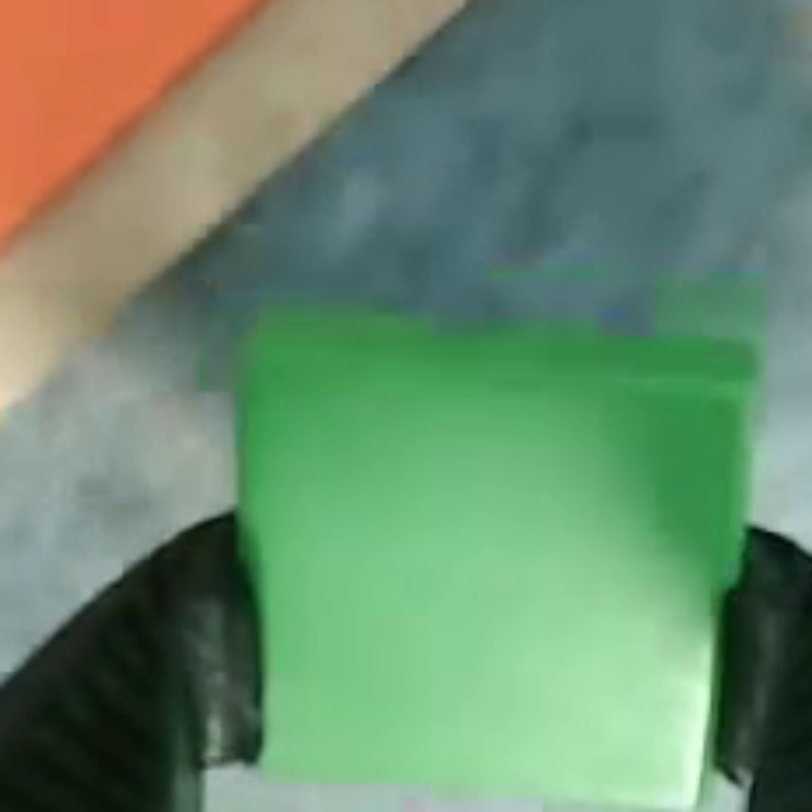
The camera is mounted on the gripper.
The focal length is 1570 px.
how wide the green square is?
The breadth of the green square is about 3.5 centimetres.
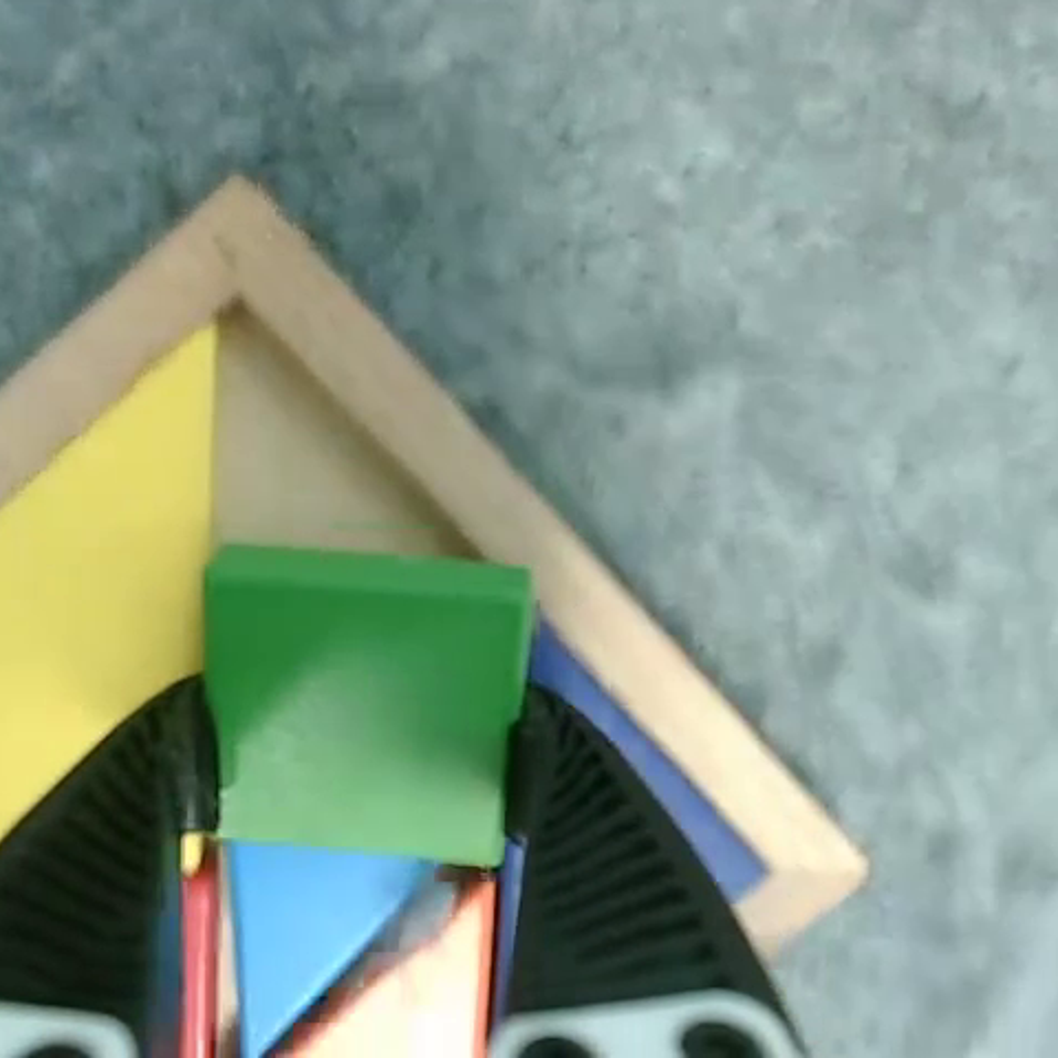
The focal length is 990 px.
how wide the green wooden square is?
The breadth of the green wooden square is about 3.6 centimetres.
